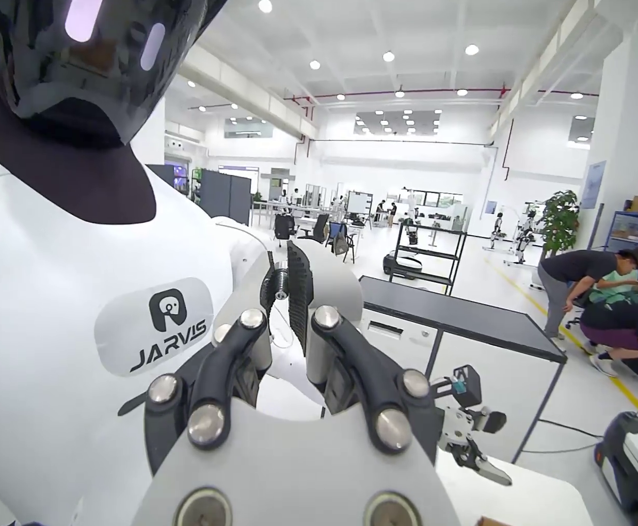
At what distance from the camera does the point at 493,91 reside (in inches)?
209.61

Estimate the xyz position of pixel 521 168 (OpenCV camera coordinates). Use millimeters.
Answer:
(4747, -2219, 5810)

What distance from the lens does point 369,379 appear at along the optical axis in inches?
2.76

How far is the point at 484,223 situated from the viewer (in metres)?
6.420

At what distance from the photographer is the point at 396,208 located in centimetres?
674.3

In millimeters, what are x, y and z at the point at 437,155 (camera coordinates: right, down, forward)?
(3052, -2818, 6487)

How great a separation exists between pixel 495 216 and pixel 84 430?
770.4cm

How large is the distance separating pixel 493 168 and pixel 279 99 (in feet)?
18.242

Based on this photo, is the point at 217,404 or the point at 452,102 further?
the point at 452,102

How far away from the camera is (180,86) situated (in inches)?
206.99

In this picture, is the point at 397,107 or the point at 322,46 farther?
the point at 397,107

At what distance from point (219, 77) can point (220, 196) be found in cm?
395.1

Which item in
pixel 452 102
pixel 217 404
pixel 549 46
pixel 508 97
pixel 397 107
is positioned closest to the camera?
pixel 217 404

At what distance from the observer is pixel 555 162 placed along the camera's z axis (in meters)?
5.473

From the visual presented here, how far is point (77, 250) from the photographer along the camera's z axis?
15.2 cm

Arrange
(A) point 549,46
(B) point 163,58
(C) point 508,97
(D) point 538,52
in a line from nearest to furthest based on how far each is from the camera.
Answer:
1. (B) point 163,58
2. (A) point 549,46
3. (D) point 538,52
4. (C) point 508,97

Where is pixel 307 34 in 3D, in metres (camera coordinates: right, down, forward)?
(-0.218, -3.981, 4.057)

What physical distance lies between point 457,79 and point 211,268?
6977 mm

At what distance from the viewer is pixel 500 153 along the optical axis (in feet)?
19.604

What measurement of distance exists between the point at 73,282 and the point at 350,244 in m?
4.874

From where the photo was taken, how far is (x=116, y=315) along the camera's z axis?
15.8 centimetres

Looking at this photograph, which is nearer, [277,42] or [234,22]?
[234,22]

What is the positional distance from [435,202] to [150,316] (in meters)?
7.370
